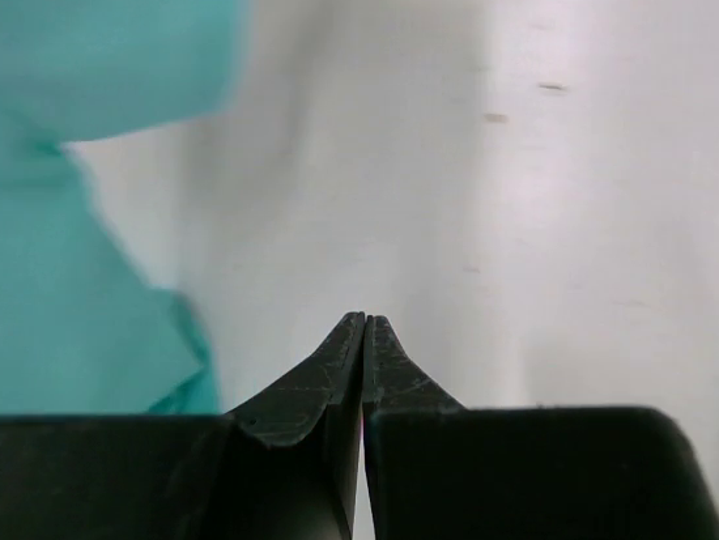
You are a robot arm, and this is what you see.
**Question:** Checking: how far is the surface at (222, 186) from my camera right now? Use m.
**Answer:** 0.330 metres

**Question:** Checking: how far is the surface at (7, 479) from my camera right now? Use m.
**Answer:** 0.032 metres

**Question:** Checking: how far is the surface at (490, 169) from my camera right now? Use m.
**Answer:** 0.236 metres

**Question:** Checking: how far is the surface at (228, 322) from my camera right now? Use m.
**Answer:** 0.326 metres

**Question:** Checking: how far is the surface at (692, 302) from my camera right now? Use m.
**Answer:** 0.192 metres

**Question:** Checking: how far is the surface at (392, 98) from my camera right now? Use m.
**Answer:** 0.263 metres

